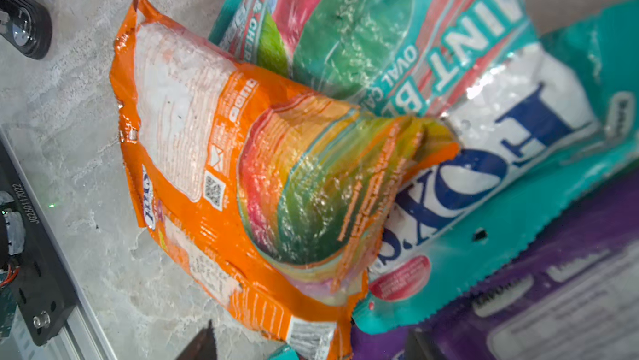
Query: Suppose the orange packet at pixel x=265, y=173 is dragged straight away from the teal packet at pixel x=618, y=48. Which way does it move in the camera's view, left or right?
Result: left
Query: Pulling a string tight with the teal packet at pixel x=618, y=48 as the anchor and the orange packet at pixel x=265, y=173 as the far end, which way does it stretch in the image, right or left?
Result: left
